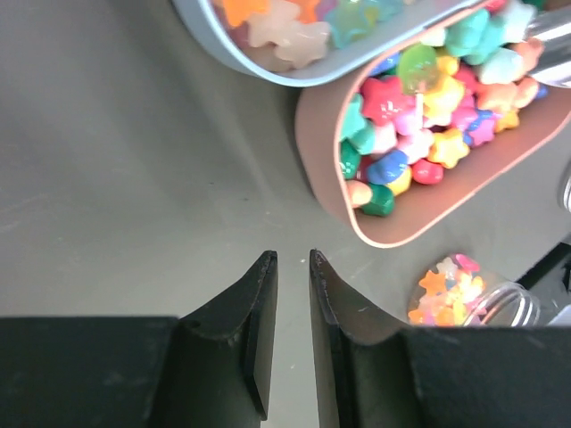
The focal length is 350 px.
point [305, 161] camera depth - 18 centimetres.
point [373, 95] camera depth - 16 centimetres.
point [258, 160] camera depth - 18 centimetres.
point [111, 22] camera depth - 13 centimetres.
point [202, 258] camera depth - 19 centimetres.
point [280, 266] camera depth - 21 centimetres.
